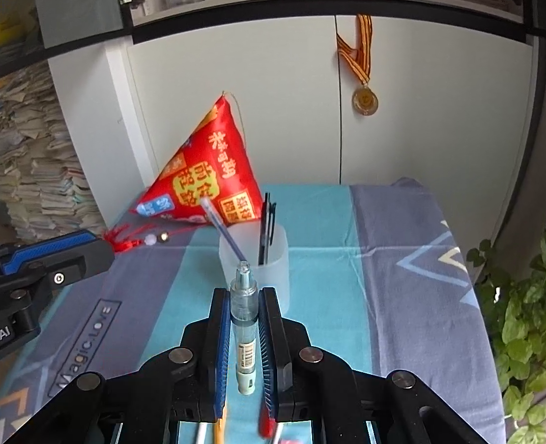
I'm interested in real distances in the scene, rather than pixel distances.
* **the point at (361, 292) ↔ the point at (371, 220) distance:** 14.5cm
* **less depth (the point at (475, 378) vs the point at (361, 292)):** the point at (475, 378)
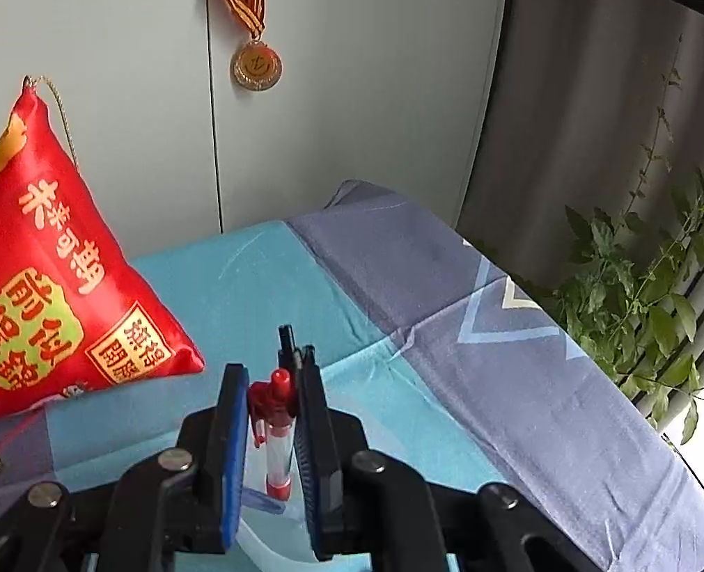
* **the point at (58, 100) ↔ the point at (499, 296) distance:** 50.7cm
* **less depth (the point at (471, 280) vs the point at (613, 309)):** the point at (471, 280)
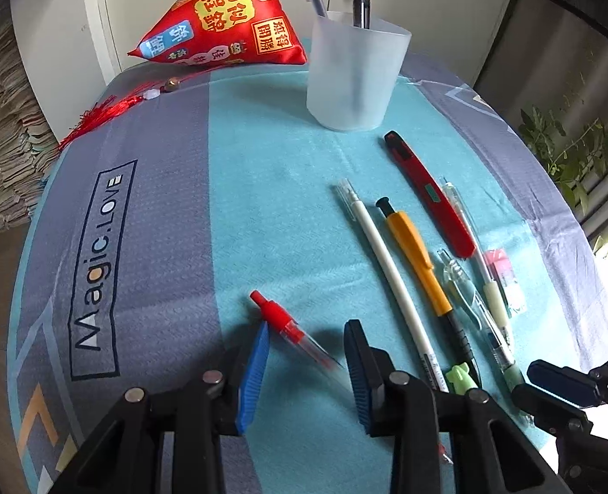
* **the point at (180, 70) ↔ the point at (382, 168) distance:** 29.6cm
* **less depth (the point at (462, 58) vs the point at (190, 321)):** the point at (190, 321)
